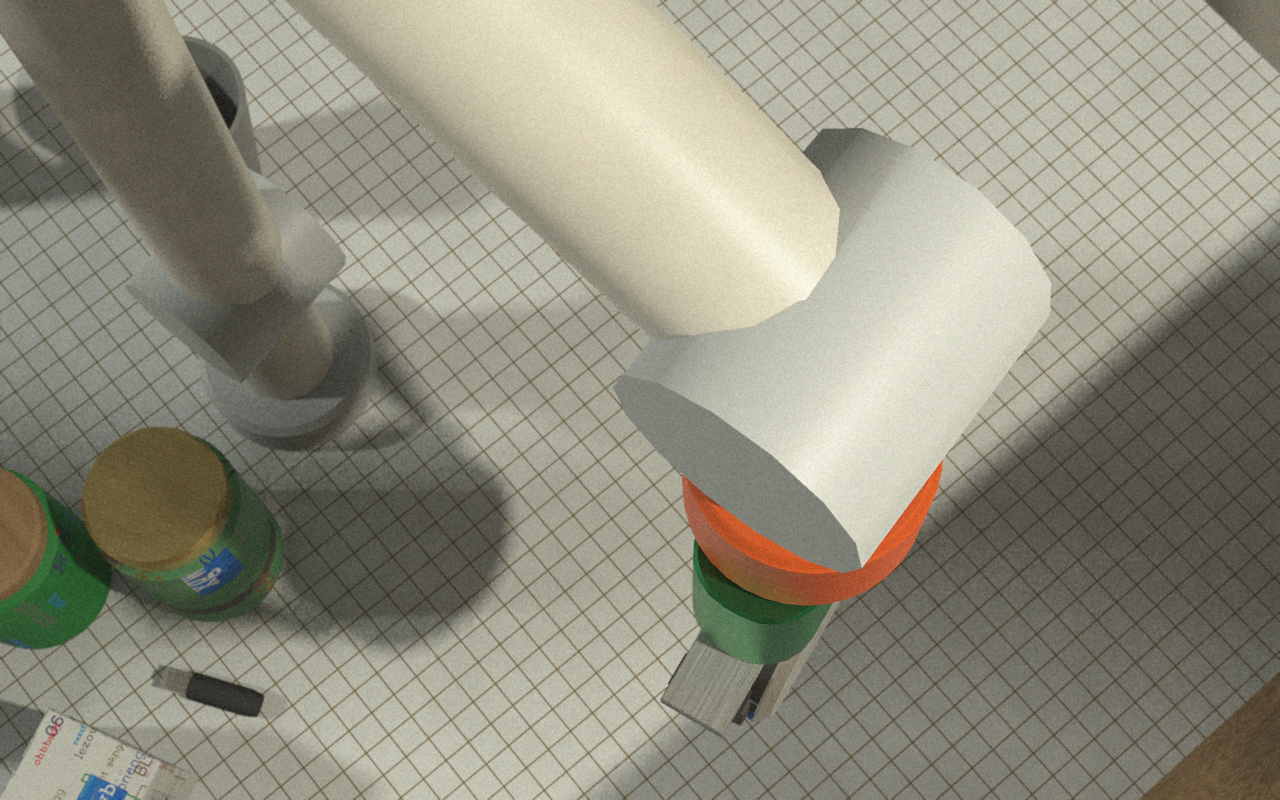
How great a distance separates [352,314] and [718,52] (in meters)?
0.270

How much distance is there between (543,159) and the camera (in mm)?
380

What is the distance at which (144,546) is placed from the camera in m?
0.846

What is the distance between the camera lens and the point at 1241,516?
988mm

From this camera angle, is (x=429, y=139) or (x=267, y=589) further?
(x=429, y=139)

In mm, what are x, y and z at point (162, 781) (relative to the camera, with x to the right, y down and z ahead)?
(-232, 186, 888)

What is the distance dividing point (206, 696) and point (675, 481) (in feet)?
0.894

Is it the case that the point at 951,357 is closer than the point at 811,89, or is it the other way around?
the point at 951,357

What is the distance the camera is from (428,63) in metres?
0.372

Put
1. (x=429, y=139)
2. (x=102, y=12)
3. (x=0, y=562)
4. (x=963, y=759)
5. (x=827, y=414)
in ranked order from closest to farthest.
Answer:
(x=827, y=414) < (x=102, y=12) < (x=0, y=562) < (x=963, y=759) < (x=429, y=139)

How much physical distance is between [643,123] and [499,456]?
0.632 metres

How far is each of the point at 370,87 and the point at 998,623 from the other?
1.543ft

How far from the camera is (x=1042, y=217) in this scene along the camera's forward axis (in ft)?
3.411

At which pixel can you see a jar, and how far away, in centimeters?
[182,524], 84.9 centimeters

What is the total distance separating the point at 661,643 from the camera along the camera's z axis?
96.8cm

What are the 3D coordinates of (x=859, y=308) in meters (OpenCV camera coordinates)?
(0.047, -0.020, 0.393)

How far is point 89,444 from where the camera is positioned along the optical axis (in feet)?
3.287

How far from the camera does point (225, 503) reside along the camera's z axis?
0.855 m
